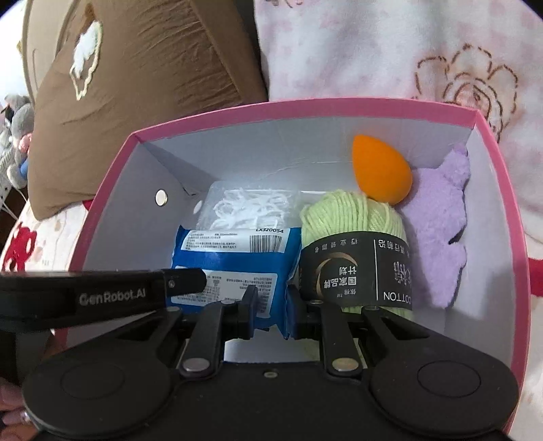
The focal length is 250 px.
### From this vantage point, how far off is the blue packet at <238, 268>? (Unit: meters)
The camera is 0.183 m from the blue packet at <238, 268>.

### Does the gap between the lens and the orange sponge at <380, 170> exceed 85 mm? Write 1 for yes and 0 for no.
1

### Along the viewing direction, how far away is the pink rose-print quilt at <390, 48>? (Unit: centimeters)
Its depth is about 12.8 cm.

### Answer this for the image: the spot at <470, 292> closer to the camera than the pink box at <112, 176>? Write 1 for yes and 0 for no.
1

